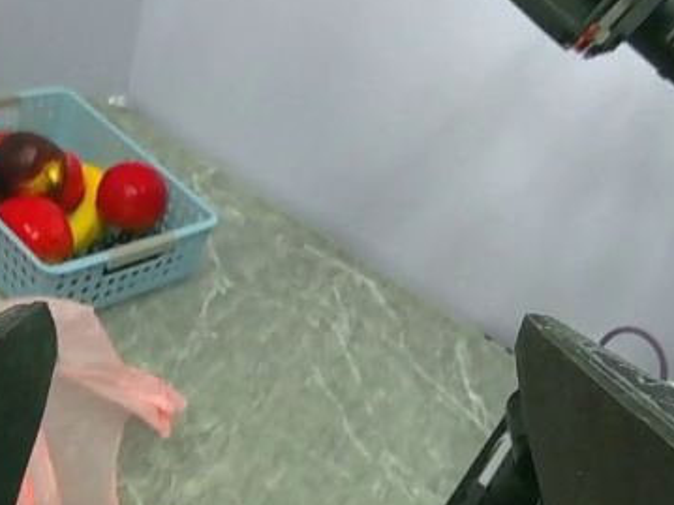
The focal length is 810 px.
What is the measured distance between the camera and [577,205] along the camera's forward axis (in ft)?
2.97

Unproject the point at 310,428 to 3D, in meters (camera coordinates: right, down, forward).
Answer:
(-0.025, 0.165, 0.762)

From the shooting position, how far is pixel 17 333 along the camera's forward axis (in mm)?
131

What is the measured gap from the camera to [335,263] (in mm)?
998

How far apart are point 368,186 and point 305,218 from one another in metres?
0.12

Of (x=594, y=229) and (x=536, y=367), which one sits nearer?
(x=536, y=367)

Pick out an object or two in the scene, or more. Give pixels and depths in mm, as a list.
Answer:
- fruits (40, 224): 761 mm
- bag (87, 378): 568 mm

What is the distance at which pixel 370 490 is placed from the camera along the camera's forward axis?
2.387ft

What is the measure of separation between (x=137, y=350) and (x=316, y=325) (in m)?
0.20

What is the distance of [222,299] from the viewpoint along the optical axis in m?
0.87

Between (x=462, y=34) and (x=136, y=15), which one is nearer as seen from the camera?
(x=462, y=34)

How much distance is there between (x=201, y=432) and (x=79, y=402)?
16.9 cm

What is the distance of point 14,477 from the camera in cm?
13.2

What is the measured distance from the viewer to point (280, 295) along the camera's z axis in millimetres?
913

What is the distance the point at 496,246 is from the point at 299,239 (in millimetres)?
241

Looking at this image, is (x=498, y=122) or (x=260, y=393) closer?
(x=260, y=393)

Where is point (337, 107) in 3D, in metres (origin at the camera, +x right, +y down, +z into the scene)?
(-0.001, -0.182, 1.016)

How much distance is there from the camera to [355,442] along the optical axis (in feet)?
2.52
